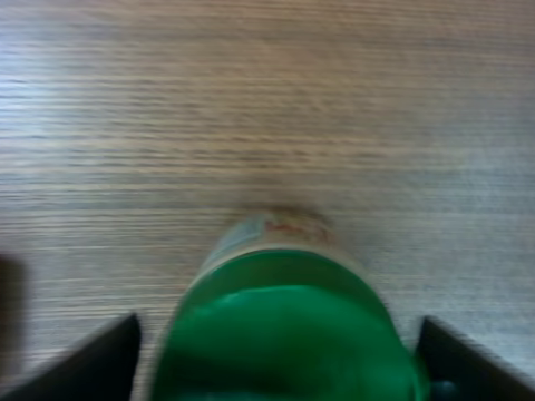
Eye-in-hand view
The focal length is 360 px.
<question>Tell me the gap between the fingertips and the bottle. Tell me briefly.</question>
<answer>Distance from the fingertips to the bottle: 0.7 inches.</answer>
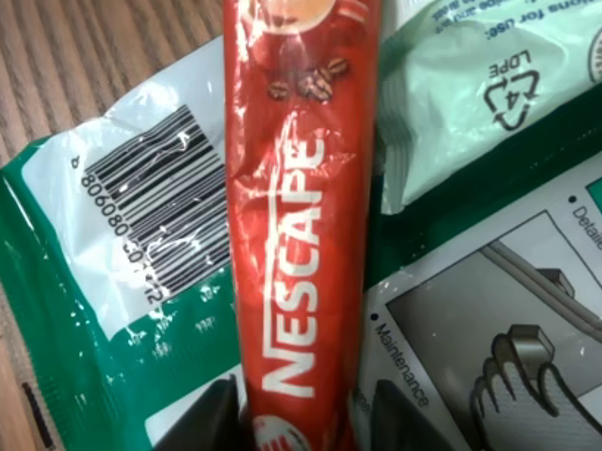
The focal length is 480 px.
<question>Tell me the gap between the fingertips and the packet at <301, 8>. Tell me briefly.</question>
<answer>Distance from the fingertips to the packet at <301, 8>: 2.9 inches.</answer>
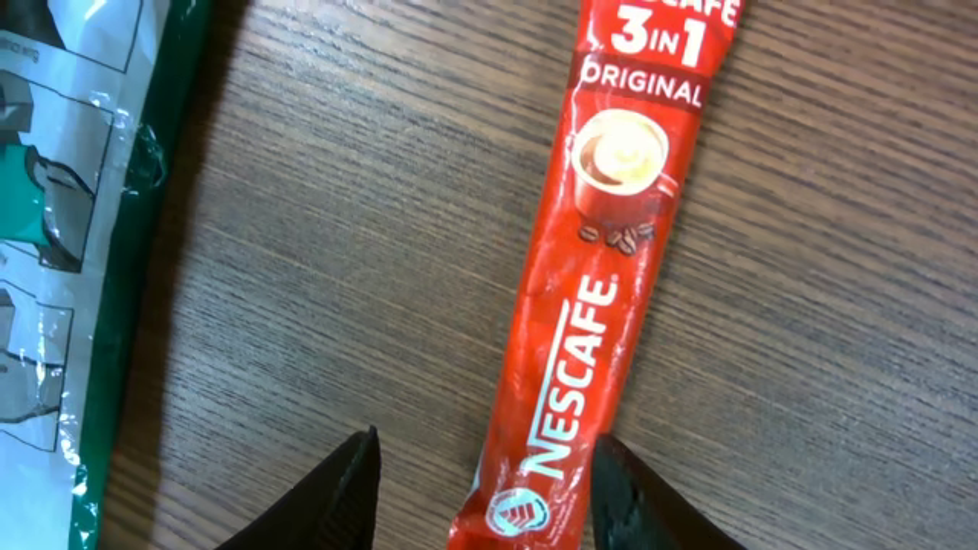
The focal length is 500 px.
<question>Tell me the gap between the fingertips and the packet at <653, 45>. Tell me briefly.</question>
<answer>Distance from the fingertips to the packet at <653, 45>: 3.3 inches.</answer>
